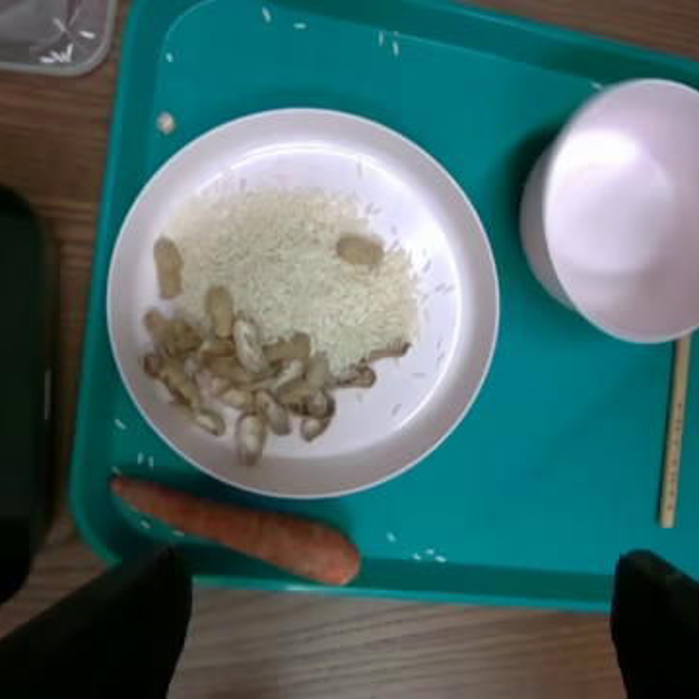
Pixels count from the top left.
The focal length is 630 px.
Say whether the arm needs to shift left or right to align with the teal tray at pixel (525,503).
A: right
B: left
-> A
How much distance separates the camera from the teal tray at pixel (525,503)?
A: 35.1 cm
B: 17.8 cm
C: 69.2 cm
-> A
The orange carrot at pixel (292,542): how far in front of the fingers, along the direction the hand points?
A: 34.1 cm
B: 16.1 cm
-> B
Would you say the round plate at pixel (321,148) is less than 50 cm from the gripper's fingertips?
A: Yes
B: No
-> A
From the jaws, how far left or right is the orange carrot at pixel (292,542)?
A: 5.3 cm to the left
B: 5.3 cm to the right
-> A
